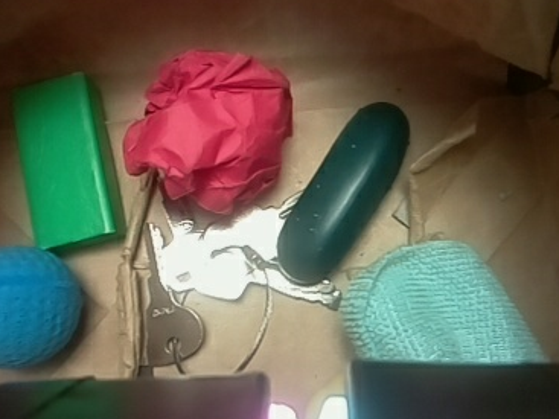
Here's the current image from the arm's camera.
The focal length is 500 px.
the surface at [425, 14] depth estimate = 15.5cm.
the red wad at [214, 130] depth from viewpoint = 15.7cm.
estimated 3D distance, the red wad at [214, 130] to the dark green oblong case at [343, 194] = 4.9cm.
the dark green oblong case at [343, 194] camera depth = 17.4cm.
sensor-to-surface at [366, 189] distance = 17.5cm.
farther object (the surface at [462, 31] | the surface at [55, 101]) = The surface at [55, 101].
